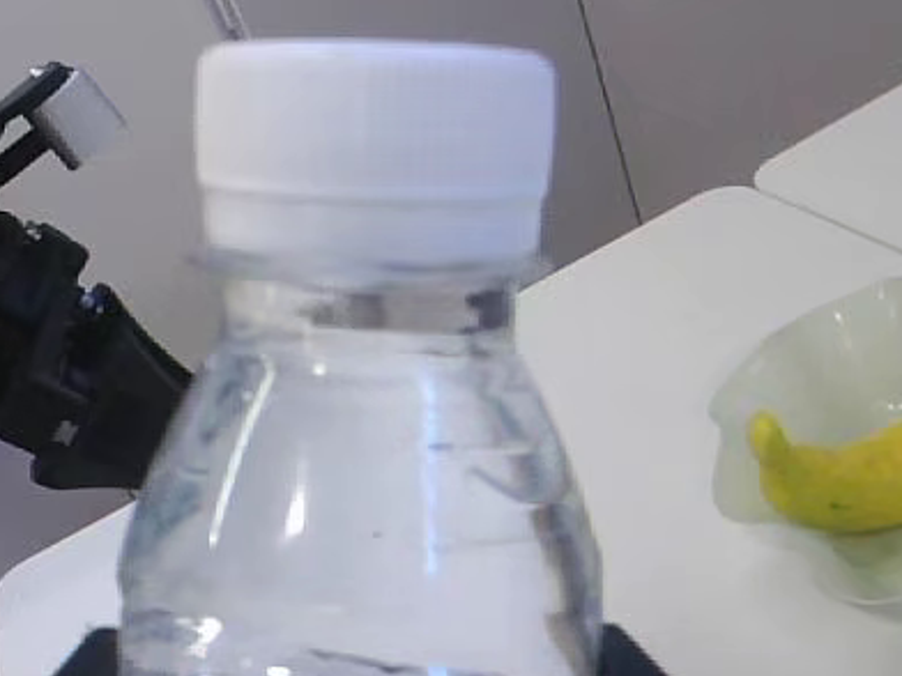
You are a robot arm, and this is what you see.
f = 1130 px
Q: Which vertical direction in the image is the white cap near x=341, y=148 from the bottle? Answer up or down.
A: up
Q: Looking at this image, is the white cap near x=341, y=148 too wide for a gripper whose fingers open to 3 cm?
A: No
